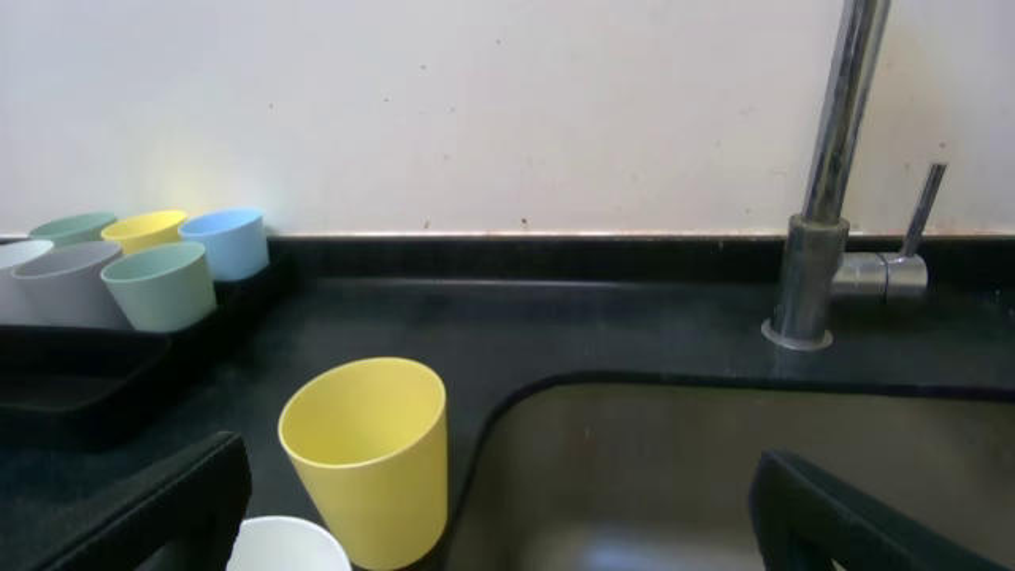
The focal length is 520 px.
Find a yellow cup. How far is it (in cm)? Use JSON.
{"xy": [360, 422], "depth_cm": 27.1}
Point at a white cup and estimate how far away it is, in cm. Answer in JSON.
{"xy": [283, 544], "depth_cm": 18.7}
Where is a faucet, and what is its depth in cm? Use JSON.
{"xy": [822, 275], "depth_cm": 35.9}
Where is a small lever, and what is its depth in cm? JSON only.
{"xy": [936, 173], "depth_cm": 32.1}
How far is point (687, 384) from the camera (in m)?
0.367
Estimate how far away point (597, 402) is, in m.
0.360
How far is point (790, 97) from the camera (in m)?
0.429
